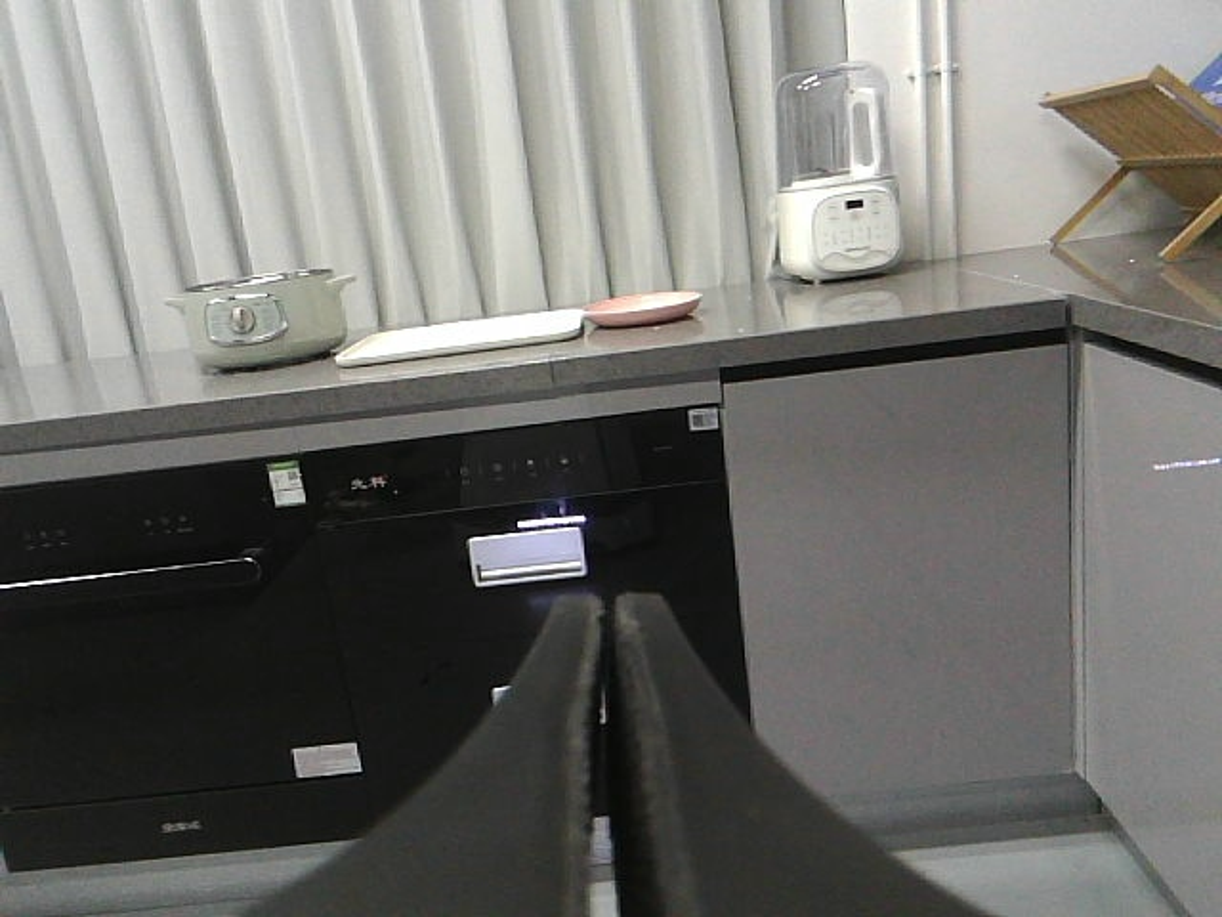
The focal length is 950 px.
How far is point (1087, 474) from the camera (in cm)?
127.1
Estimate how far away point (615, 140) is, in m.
1.840
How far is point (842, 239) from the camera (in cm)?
165.3
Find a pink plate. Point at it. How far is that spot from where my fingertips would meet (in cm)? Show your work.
Where the fingertips would meet: pixel (612, 665), depth ≈ 12.0 cm
Pink plate: pixel (642, 306), depth ≈ 154.8 cm
Ahead = object depth − fingertip depth = 154.8 − 12.0 = 142.8 cm
Right of the fingertips ≈ 5.0 cm
Down from the fingertips ≈ -23.1 cm
Straight-line distance = √(ahead² + right² + down²) = √(142.8² + 5.0² + (-23.1)²) = 144.7 cm
